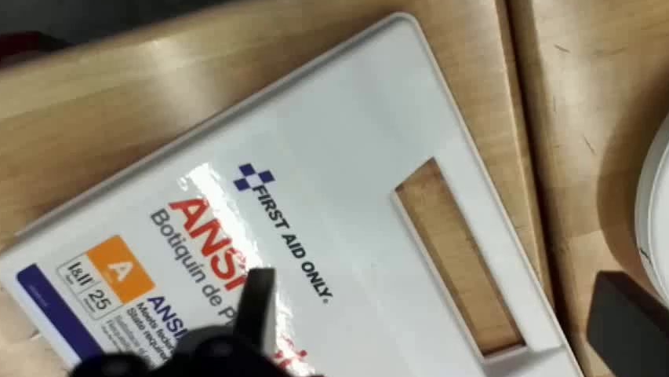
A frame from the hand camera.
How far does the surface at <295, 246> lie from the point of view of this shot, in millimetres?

about 234 mm

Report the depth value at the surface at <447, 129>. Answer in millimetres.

about 244 mm

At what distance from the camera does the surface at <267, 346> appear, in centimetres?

about 13.1 cm

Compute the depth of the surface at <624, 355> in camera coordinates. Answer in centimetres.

about 14.0 cm

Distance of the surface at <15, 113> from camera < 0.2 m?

no

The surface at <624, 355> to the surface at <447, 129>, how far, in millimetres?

about 125 mm

